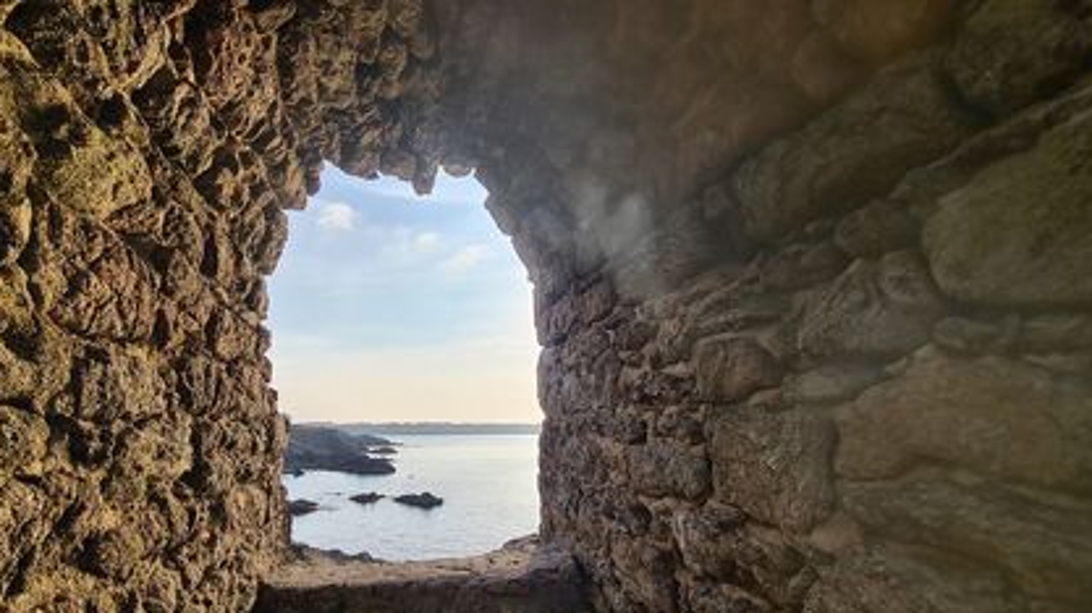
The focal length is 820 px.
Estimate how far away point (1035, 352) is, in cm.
103.4
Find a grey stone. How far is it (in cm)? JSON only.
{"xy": [849, 153], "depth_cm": 122.0}
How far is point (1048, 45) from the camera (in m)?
1.04
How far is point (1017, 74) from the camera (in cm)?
106.0
